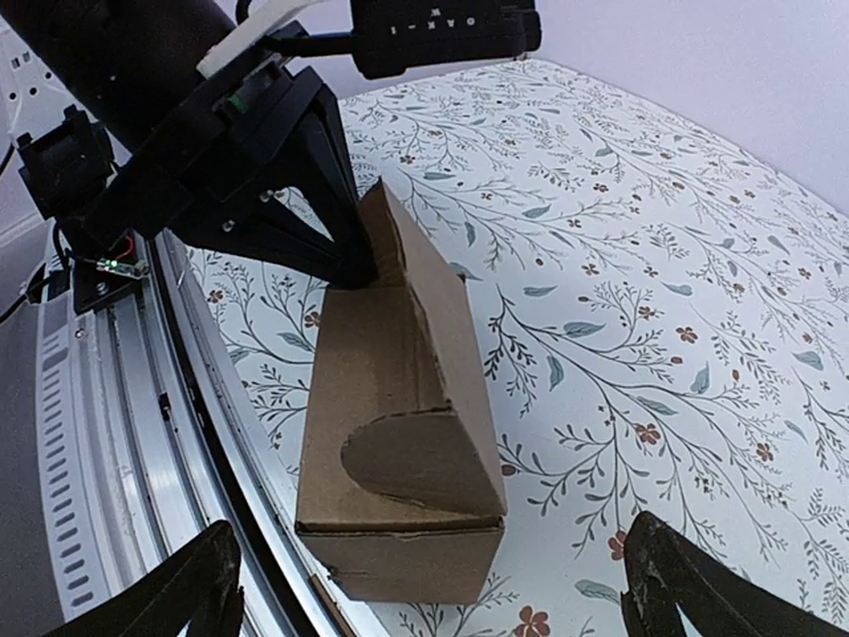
the cardboard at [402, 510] offset from fingertips along pointing direction - 1.0 inches
L/R offset from the fingertips to the cardboard - 0.3 inches to the left
